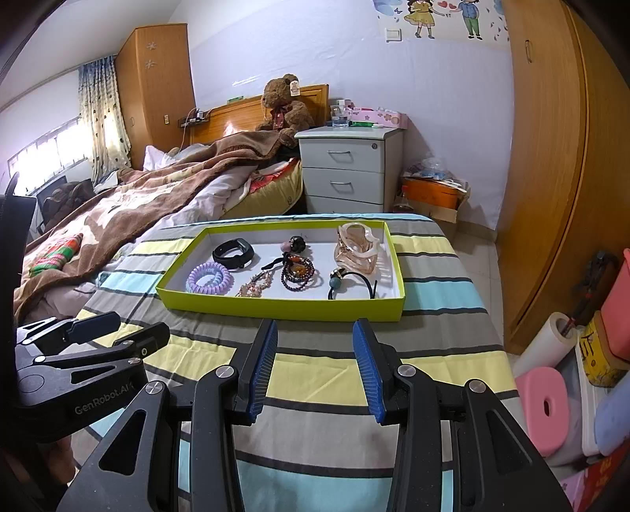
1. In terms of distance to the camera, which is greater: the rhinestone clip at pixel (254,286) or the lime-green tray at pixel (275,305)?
the rhinestone clip
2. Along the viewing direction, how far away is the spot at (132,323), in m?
0.243 metres
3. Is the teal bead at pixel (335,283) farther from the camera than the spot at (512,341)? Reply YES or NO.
NO
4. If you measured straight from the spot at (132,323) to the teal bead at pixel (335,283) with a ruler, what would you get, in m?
0.264 metres
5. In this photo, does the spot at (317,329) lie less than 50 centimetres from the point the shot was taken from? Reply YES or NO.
YES
